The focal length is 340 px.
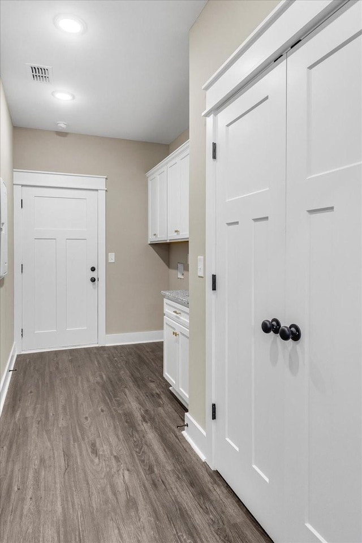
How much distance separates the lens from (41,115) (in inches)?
148

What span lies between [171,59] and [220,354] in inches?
89.9

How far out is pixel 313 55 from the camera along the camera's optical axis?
3.81 feet

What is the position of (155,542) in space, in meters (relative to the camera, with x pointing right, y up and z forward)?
(-0.10, -1.13, 1.43)

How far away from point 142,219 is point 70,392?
255cm

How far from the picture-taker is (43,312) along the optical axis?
430cm

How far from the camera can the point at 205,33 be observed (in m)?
2.05

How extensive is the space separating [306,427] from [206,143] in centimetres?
155

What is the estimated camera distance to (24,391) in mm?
3025

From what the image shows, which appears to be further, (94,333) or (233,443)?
(94,333)

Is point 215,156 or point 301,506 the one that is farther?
point 215,156

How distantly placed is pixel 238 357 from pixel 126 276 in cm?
323

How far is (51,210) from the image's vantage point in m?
4.32

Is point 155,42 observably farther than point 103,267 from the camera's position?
No

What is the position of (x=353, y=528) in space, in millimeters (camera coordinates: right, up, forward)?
(526, -783, 1047)

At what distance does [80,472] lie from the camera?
1.91m

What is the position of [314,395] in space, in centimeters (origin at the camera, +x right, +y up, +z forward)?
(46, -43, 119)

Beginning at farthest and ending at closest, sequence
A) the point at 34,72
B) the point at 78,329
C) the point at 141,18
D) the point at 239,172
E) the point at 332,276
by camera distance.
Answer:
the point at 78,329 → the point at 34,72 → the point at 141,18 → the point at 239,172 → the point at 332,276

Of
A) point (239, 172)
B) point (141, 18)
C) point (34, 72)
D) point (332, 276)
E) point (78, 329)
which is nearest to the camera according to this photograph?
point (332, 276)

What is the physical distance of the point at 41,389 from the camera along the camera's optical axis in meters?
3.08

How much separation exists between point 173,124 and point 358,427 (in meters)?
3.83

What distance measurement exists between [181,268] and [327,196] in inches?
132

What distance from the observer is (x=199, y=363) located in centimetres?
213
